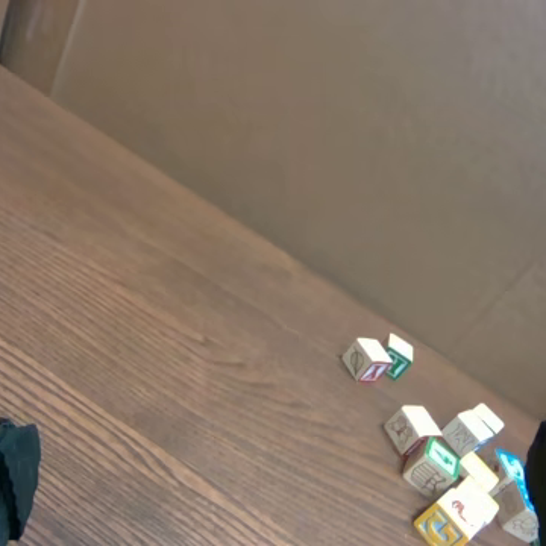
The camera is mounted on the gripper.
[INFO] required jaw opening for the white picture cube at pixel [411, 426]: 1.5 inches.
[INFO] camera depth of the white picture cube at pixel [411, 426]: 16.2 inches.
